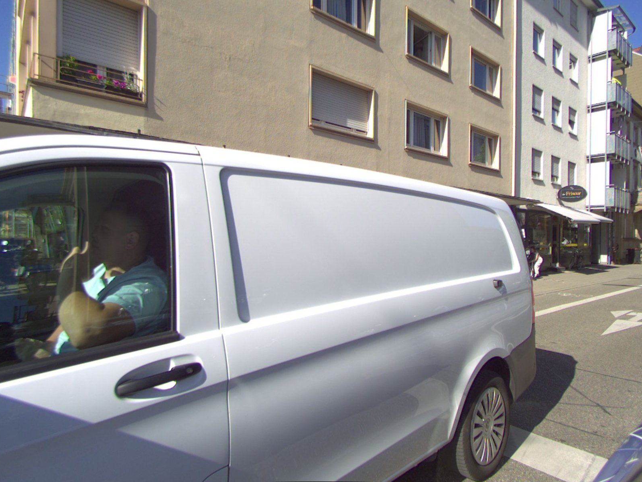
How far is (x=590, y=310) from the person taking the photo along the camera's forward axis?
8793 millimetres

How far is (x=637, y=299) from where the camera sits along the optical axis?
10460 mm

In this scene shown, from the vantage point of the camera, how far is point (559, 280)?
15365 millimetres

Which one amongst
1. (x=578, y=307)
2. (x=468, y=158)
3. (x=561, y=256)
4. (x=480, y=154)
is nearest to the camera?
(x=578, y=307)

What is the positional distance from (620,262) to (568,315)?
72.6 ft

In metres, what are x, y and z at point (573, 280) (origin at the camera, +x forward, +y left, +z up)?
(15.11, -9.60, -1.46)

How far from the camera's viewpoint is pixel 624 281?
15348 millimetres

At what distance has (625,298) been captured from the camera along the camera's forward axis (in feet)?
35.1

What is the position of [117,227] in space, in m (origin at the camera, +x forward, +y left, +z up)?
(1.42, 0.73, 0.04)

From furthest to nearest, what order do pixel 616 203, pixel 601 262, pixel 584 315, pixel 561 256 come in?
pixel 601 262 → pixel 616 203 → pixel 561 256 → pixel 584 315

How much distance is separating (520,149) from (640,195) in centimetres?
1835

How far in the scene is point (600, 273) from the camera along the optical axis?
18.2 meters

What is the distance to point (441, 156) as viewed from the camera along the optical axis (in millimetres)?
13249

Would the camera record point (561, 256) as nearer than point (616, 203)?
Yes

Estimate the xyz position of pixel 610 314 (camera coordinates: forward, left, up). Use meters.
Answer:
(8.28, -6.00, -1.47)

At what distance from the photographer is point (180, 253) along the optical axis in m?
1.55

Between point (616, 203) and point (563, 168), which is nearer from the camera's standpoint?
point (563, 168)

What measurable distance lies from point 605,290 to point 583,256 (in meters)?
9.38

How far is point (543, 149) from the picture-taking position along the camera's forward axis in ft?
60.9

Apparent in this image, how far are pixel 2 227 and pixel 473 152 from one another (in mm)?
15668

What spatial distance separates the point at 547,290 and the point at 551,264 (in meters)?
7.68

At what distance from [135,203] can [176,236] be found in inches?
8.7

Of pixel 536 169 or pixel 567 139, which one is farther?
pixel 567 139
